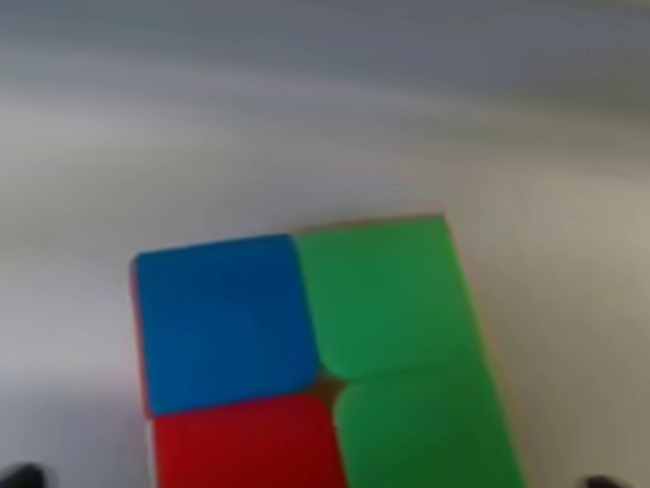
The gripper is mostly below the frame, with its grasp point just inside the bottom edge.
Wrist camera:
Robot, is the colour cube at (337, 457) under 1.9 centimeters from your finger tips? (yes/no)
yes
